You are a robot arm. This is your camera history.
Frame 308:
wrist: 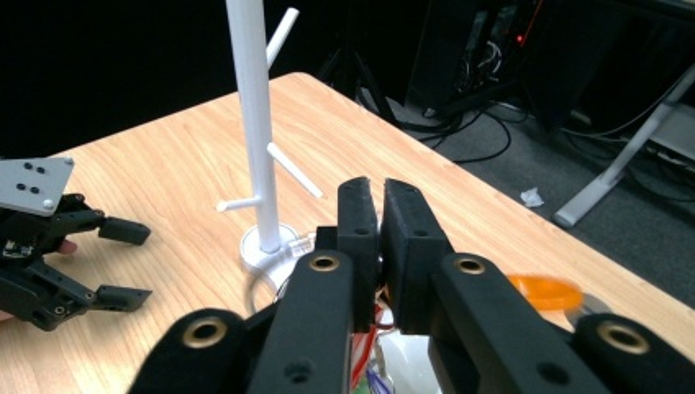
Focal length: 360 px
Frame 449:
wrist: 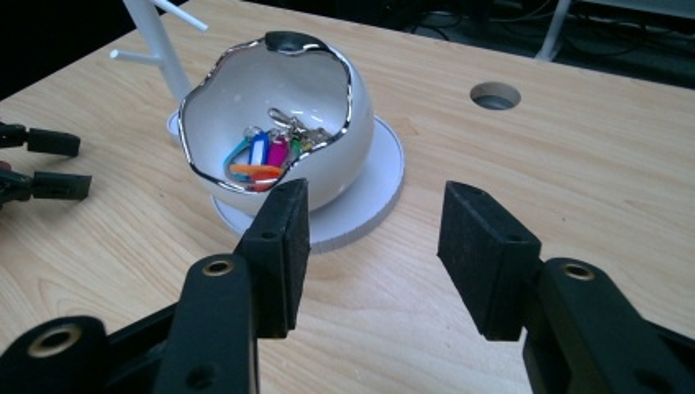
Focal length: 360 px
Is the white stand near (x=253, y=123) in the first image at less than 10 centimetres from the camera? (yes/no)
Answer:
No
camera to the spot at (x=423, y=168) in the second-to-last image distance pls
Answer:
46.6 centimetres
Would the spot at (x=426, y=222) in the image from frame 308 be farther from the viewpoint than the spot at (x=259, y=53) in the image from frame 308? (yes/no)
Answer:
No
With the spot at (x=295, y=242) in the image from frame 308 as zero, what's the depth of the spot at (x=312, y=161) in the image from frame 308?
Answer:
10.5 centimetres
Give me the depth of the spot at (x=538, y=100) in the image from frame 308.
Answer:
160.9 centimetres
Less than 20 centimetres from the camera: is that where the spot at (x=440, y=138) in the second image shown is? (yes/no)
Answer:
No
